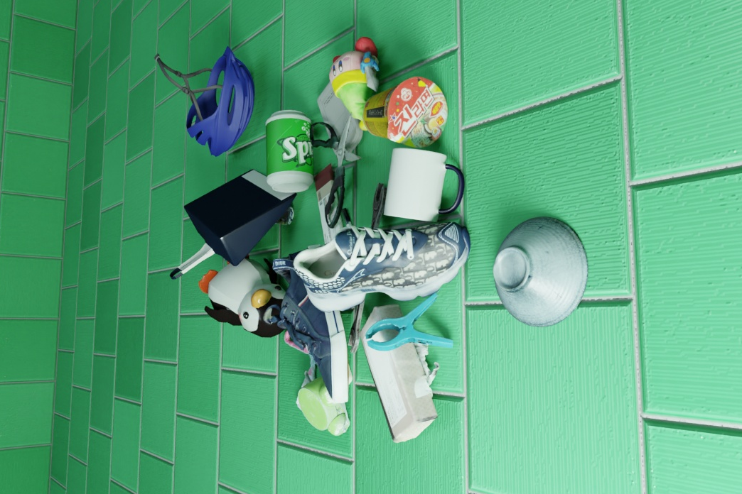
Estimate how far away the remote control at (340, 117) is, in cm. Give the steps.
Opposite edges: (320, 93), (358, 158)
True size across the line of sight ≈ 13.4 cm
Apparent size = √((358 - 320)² + (158 - 93)²) = 75 px
Focal length ≈ 650 px
Distance = focal length × true size / apparent size = 650 × 13.4 / 75 = 116.1 cm
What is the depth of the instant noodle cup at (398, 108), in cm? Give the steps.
Opposite edges: (362, 114), (448, 114)
True size across the line of sight ≈ 12.9 cm
Apparent size = 448 - 362 = 86 px
Distance = focal length × true size / apparent size = 650 × 12.9 / 86 = 97.5 cm
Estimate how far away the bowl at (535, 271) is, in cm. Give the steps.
Opposite edges: (540, 217), (540, 326)
True size across the line of sight ≈ 13.2 cm
Apparent size = 326 - 217 = 109 px
Distance = focal length × true size / apparent size = 650 × 13.2 / 109 = 78.7 cm
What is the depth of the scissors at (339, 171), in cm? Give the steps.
Opposite edges: (349, 114), (331, 229)
True size across the line of sight ≈ 20.5 cm
Apparent size = √((349 - 331)² + (229 - 114)²) = 116 px
Distance = focal length × true size / apparent size = 650 × 20.5 / 116 = 114.9 cm
